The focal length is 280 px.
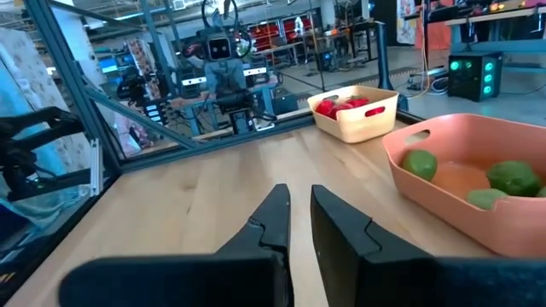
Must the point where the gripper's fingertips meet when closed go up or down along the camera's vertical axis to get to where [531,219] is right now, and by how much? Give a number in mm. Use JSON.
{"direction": "down", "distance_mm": 35}

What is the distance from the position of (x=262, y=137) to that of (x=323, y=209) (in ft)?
2.221

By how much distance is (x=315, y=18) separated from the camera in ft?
13.750

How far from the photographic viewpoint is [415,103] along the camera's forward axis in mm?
3625

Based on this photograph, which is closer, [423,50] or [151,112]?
[151,112]

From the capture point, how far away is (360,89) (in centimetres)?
69.6

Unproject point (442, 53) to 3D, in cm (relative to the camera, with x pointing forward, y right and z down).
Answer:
(442.9, 274.5, -161.0)

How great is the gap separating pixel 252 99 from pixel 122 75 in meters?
2.035

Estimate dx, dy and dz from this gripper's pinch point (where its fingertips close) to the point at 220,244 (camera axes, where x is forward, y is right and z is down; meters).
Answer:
(0.262, -0.080, 0.104)

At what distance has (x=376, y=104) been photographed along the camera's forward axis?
0.546 m

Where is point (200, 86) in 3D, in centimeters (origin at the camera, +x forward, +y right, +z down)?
(57.3, -15.0, -13.8)

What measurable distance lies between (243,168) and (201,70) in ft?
0.726

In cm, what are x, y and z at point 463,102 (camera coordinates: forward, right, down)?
(324.6, 226.4, -59.4)

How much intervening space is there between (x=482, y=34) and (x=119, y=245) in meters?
4.669

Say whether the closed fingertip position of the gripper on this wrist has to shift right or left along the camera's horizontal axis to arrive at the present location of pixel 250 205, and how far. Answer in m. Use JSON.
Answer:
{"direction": "left", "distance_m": 0.046}

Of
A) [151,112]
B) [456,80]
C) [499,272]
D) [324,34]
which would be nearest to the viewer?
[499,272]

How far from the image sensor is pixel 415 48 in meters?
4.878

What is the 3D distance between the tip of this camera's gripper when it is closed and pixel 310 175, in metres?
0.391

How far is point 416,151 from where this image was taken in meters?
0.382

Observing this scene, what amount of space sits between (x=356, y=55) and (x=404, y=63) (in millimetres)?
1061

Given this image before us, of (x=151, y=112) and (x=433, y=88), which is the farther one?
(x=433, y=88)

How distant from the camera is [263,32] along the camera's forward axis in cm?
406.2

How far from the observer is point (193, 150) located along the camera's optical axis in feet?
2.456

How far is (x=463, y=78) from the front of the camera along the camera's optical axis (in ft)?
11.101

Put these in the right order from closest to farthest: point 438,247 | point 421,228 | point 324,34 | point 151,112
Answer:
point 438,247, point 421,228, point 151,112, point 324,34

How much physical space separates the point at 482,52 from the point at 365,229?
4.290 metres

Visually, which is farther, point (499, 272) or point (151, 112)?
point (151, 112)
